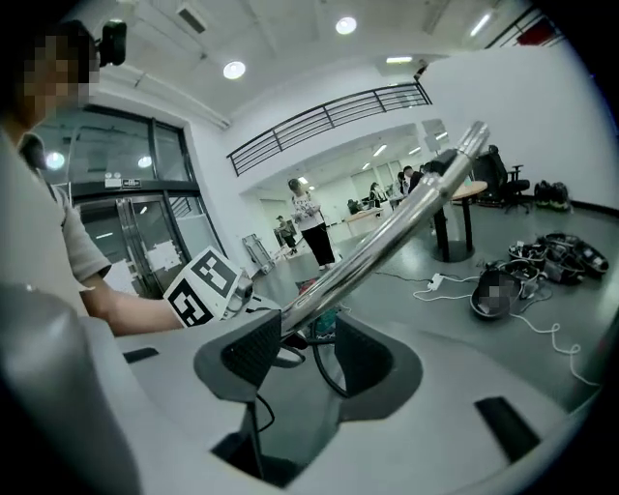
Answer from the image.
**Question:** Can you tell how far the spot at pixel x=178, y=205 is from the camera? I need it in feet. Format: JSON
**Answer:** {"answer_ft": 8.1}

**Question:** Which one is closer up, the spot at pixel x=305, y=109 or the spot at pixel x=257, y=195? Format: JSON
**Answer:** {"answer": "spot at pixel x=305, y=109"}

**Question:** I'm trying to figure out if the spot at pixel x=413, y=323 or the spot at pixel x=190, y=254 is closer to the camera. Which? Format: JSON
**Answer:** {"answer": "spot at pixel x=413, y=323"}

**Question:** distance from camera to the spot at pixel x=320, y=134? I need it in feet. Format: JSON
**Answer:** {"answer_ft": 10.9}

**Question:** How far away does the spot at pixel x=216, y=182 sit from the point where this was shot? I need it in feet. Format: JSON
**Answer:** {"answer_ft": 10.8}

**Question:** How far from the spot at pixel x=320, y=134 is the spot at pixel x=216, y=182? I need it in feet. Format: JSON
**Answer:** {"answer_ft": 9.7}

